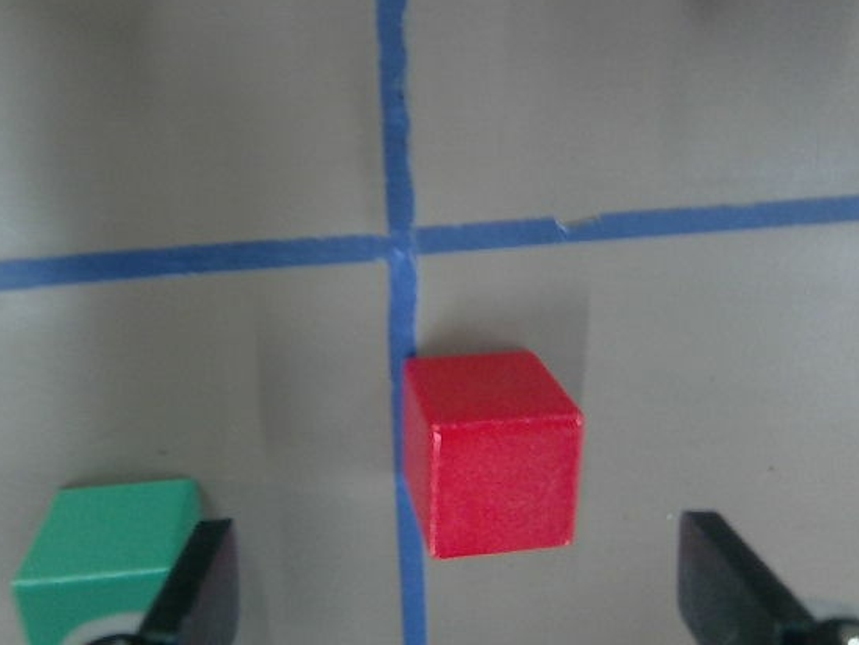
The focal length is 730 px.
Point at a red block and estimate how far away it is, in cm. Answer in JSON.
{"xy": [493, 429], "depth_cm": 21.9}
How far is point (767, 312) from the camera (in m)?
0.275
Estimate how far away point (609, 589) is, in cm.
30.8
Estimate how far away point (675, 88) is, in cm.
24.3
